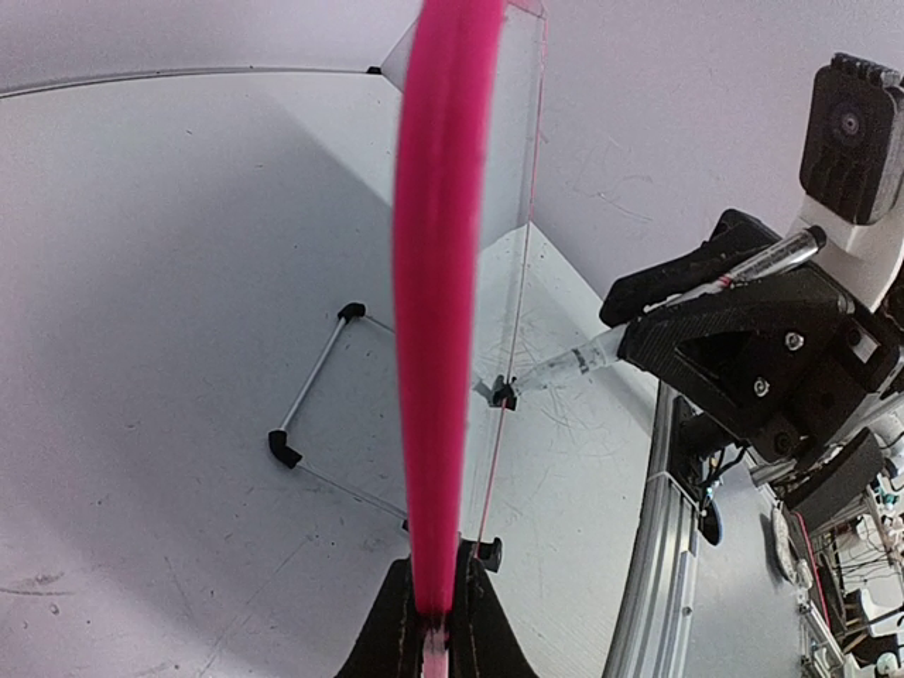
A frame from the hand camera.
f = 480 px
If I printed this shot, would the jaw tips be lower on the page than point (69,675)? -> No.
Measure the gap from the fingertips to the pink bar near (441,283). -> About 79 mm.
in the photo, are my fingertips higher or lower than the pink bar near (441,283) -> Lower.
